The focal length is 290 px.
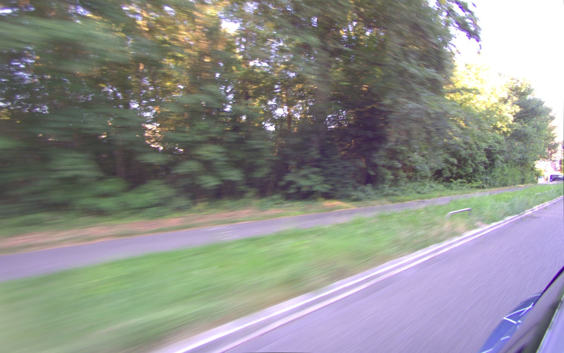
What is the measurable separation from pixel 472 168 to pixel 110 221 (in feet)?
88.5

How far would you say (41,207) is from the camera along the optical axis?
25.1 ft

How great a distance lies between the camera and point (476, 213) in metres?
8.95

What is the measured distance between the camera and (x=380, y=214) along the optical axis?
9.10 metres

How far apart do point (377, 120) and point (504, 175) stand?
24045 mm

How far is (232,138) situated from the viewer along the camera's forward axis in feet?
30.6

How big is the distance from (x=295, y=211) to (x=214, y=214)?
2741mm

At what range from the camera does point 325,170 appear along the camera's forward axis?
41.4 ft

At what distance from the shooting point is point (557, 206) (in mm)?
13561

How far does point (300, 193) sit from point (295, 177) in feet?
7.26

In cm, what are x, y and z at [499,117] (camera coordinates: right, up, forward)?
(2052, 500, 2705)

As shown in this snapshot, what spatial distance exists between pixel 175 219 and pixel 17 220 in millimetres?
3395

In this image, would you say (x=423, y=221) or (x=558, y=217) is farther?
(x=558, y=217)

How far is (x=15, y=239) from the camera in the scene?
592 centimetres

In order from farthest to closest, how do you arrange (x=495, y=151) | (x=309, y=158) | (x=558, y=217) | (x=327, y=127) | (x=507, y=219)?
(x=495, y=151)
(x=327, y=127)
(x=309, y=158)
(x=558, y=217)
(x=507, y=219)

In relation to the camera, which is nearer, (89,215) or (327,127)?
(89,215)

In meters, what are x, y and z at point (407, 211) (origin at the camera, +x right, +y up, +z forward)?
(4.56, -1.28, 10.26)

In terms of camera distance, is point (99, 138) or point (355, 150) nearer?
point (99, 138)

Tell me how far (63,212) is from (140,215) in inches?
71.9

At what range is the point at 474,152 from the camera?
24.6 metres

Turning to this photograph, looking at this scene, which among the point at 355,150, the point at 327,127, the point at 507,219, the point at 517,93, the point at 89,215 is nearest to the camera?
the point at 89,215

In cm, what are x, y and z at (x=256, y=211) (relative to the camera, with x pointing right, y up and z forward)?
(-74, -124, 973)

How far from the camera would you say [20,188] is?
7.30 meters
